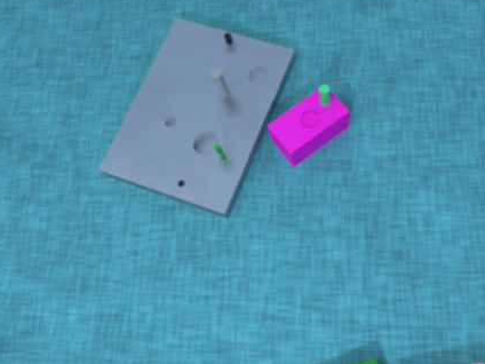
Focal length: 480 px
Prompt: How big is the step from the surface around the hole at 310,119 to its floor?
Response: 0.004 m

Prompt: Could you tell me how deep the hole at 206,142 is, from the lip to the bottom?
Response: 0.010 m

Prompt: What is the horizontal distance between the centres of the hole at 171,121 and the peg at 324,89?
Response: 0.159 m

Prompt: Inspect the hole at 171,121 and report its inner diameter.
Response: 0.013 m

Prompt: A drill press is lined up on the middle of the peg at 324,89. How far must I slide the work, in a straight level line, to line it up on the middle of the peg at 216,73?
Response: 0.106 m

